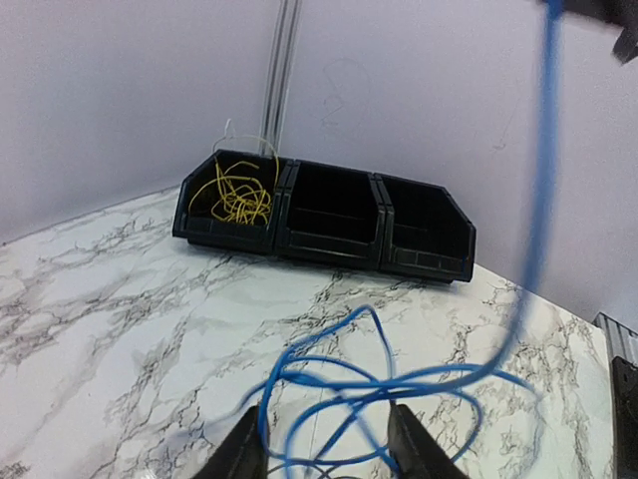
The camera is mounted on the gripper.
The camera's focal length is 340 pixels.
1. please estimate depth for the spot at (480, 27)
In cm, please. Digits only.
40.2
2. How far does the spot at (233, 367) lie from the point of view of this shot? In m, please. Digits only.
0.259
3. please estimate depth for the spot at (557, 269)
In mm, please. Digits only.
451
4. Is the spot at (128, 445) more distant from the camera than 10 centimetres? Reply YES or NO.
YES
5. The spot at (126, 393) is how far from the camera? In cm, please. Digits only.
21.2
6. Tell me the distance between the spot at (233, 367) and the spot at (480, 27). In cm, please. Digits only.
55.4
